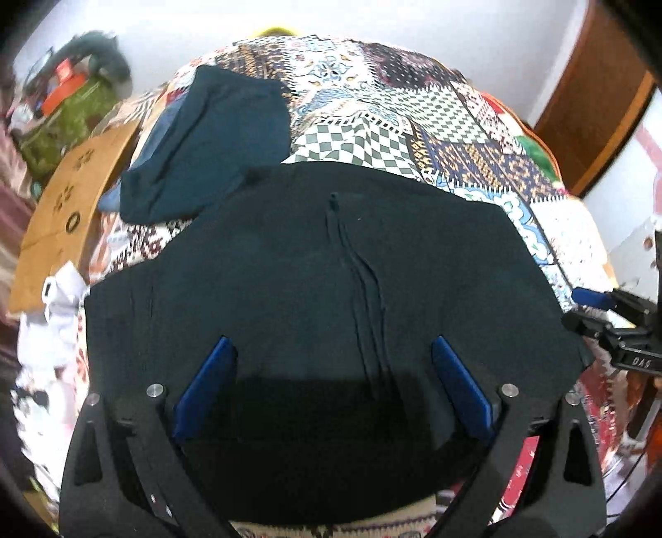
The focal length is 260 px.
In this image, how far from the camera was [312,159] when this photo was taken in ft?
0.831

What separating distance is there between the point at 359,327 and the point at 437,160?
0.267 metres

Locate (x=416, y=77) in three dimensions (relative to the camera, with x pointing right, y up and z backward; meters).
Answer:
(0.196, 0.443, -0.451)

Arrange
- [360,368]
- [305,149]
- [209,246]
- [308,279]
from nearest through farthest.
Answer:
[360,368]
[308,279]
[209,246]
[305,149]

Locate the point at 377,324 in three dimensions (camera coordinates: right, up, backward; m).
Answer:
(0.025, -0.031, -0.134)

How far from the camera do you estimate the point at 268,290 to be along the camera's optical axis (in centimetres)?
14.9

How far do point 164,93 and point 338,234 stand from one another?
0.671m

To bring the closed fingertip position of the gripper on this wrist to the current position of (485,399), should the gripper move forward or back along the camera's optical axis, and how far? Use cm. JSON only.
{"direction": "back", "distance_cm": 6.7}

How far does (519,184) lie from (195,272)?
43.4cm

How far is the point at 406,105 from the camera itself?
40.4 cm

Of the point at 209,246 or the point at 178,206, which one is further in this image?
the point at 178,206

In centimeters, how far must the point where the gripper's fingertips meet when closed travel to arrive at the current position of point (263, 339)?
3.8

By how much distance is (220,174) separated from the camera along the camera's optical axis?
0.282 m

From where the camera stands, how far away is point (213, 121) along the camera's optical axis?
1.055ft

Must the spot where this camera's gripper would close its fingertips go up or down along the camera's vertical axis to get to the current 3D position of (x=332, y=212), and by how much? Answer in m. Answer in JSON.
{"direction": "up", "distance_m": 0.073}

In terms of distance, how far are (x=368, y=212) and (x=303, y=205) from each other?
4.7 centimetres

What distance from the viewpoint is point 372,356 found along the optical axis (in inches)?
4.94

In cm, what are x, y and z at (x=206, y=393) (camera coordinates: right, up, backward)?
(-4.8, -4.8, -7.9)

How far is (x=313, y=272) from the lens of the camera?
15.3 cm

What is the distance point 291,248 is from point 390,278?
6.6cm

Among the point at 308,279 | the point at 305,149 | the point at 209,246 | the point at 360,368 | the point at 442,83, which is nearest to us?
the point at 360,368

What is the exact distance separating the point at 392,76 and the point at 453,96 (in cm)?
14.6

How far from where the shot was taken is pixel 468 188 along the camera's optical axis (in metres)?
0.293

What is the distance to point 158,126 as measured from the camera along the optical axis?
0.996 feet

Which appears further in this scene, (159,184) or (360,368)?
(159,184)

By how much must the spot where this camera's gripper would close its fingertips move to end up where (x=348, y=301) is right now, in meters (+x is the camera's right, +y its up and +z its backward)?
(0.009, 0.015, -0.010)
